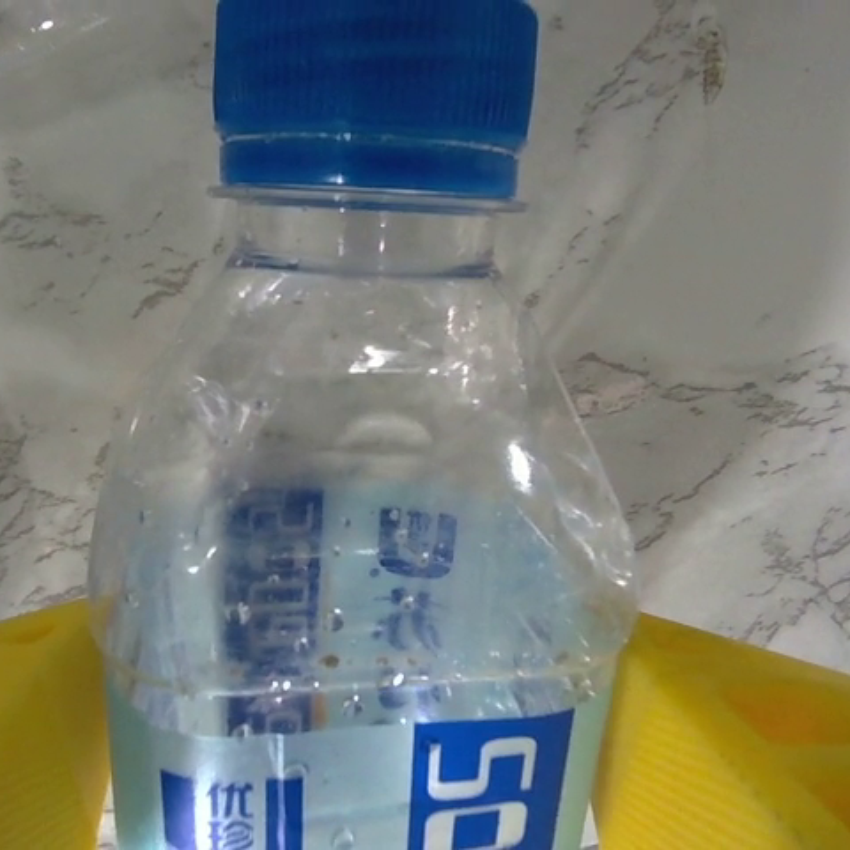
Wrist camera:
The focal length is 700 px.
Which side should the gripper move toward to increase its distance from the blue label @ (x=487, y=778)?
(a) left
(b) right
a
I need the gripper to get away from the blue-capped bottle. In the image, should it go down or up?
(a) down
(b) up
a
As the camera sees it, how much left or right, up or down, and forward or back does the blue label @ (x=487, y=778) need to travel to get to the blue-capped bottle @ (x=365, y=592)?
(a) left 13 mm, then up 20 mm, then back 2 mm
(b) left 13 mm, then down 20 mm, then back 2 mm
a
